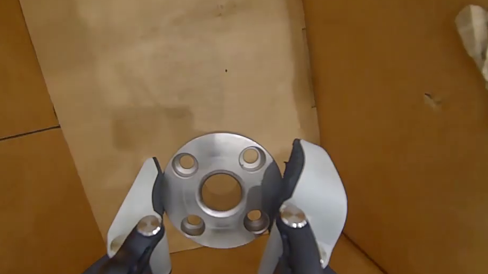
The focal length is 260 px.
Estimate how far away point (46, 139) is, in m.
0.19
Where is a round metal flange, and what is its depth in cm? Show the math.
Position in the image: (235, 156)
Edge pixels: (202, 245), (236, 134)
Span in pixels = √((236 - 202)² + (245 - 134)²) = 116 px
Actual span ≈ 5.2 cm
Distance = focal length × actual span / span in pixels = 260 × 5.2 / 116 = 11.7 cm
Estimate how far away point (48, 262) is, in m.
0.17
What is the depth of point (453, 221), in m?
0.11
